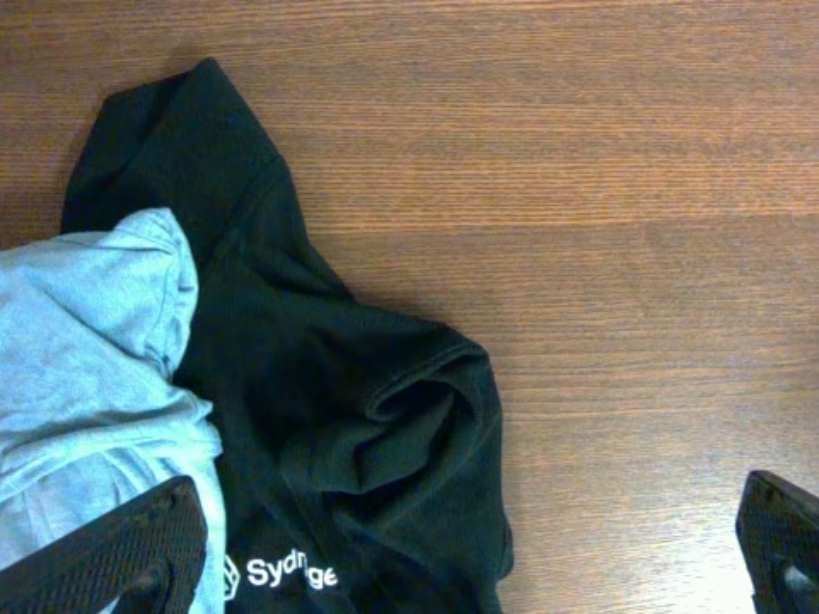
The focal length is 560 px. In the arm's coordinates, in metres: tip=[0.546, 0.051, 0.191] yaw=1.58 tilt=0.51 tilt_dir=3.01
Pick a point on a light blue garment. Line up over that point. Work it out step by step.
Light blue garment: pixel (67, 427)
Going straight down, the gripper lands at: (446, 396)
Gap right in the image ≈ -0.163 m
Gap up in the image ≈ -0.012 m
Image right, in the arm's axes = (cos(yaw), sin(yaw)) = (cos(1.58), sin(1.58)) = (-0.009, 1.000)
Image up, in the arm's axes = (-sin(yaw), cos(yaw)) = (-1.000, -0.009)
Move = gap right × image right + gap up × image up = -0.163 × (-0.009, 1.000) + (-0.012) × (-1.000, -0.009) = (0.013, -0.163) m
New position = tip + move = (0.546, 0.051) + (0.013, -0.163) = (0.559, -0.112) m
Length of the move = √(0.013² + (-0.163)²) = 0.164 m
Lined up already (within 0.02 m)? 0.164 ≥ 0.02, so no
